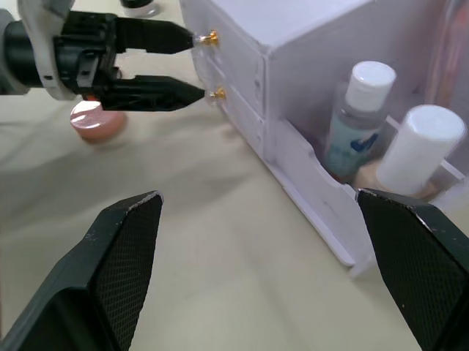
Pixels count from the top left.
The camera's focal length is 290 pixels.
<question>Give your best guess for how wide the white cap at (374, 78) is. Roughly is fine. Spell it out.</question>
<answer>Twenty-two millimetres.</answer>
<question>what is distance of the organizer to the camera
Roughly is fine. Spell it out.</question>
<answer>One hundred sixty-eight millimetres.</answer>
